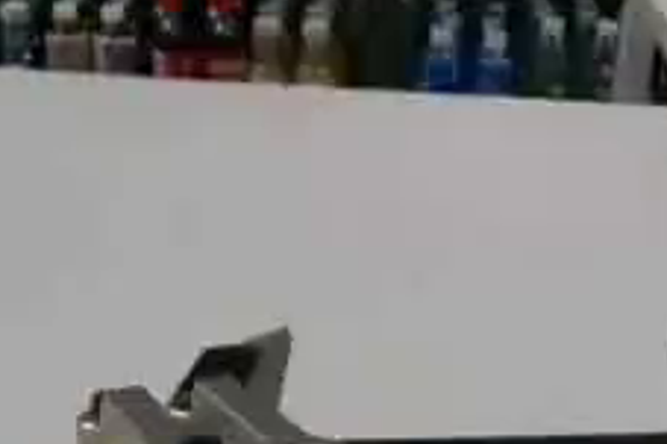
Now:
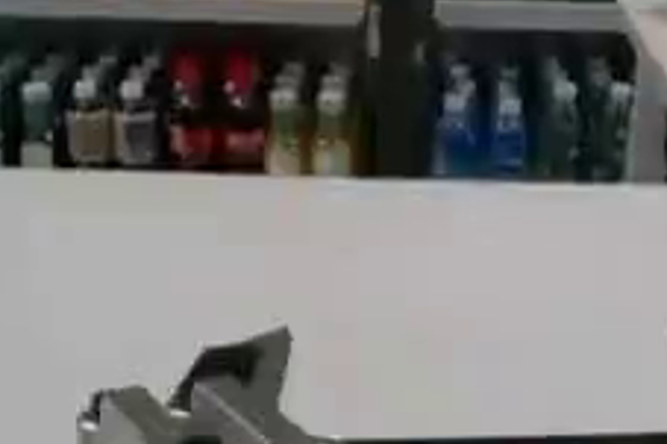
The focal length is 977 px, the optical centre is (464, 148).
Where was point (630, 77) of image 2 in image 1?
[617, 14]
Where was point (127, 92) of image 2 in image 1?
[108, 15]
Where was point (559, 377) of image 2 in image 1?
[546, 284]
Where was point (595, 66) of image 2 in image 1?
[582, 2]
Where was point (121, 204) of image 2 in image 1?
[103, 107]
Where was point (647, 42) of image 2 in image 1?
out of view
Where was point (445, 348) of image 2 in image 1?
[431, 253]
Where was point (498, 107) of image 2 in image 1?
[484, 41]
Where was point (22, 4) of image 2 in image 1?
out of view
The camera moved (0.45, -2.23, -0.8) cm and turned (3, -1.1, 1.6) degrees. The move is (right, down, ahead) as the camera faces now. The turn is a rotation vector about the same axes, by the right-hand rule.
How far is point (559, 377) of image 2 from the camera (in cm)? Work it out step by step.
Match in image 1: (546, 284)
Lens distortion: small
With the camera's turn undone = (546, 284) rotated by (-3, 1.1, -1.6) degrees = (570, 334)
Disparity in y = 334 - 377 = -43 px
Pixels from centre = 334 - 148 = 186 px
Depth = (focal length · move down - pixels from centre · move ahead) / disparity = (977 · (-2.23) - 186 · (-0.8)) / (-43) = (-2178.71 - (-148.8)) / (-43) = -2029.91 / (-43) = 47.2 cm
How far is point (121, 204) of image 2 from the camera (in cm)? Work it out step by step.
Match in image 1: (103, 107)
Lens distortion: small
With the camera's turn undone = (103, 107) rotated by (-3, 1.1, -1.6) degrees = (124, 168)
Disparity in y = 168 - 204 = -36 px
Pixels from centre = 168 - 148 = 20 px
Depth = (focal length · move down - pixels from centre · move ahead) / disparity = (977 · (-2.23) - 20 · (-0.8)) / (-36) = (-2178.71 - (-16)) / (-36) = -2162.71 / (-36) = 60.1 cm
